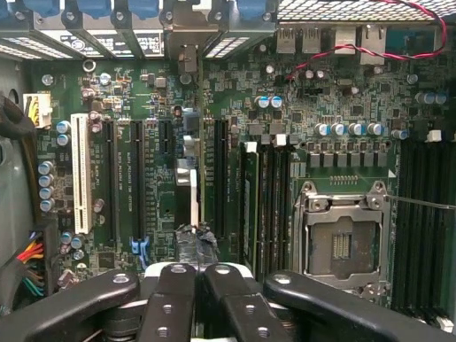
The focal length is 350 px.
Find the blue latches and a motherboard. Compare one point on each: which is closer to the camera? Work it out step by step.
Blue latches: at (94, 5), depth ≈ 13.2 cm
Motherboard: at (311, 95), depth ≈ 25.2 cm
Comparison: 13.2 < 25.2
Closer to the camera: blue latches
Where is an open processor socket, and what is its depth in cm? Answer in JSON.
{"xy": [340, 242], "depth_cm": 26.9}
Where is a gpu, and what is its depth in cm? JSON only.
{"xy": [191, 175], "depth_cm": 19.4}
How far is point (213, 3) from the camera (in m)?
0.144
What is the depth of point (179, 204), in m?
0.196
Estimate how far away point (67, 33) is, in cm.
15.6
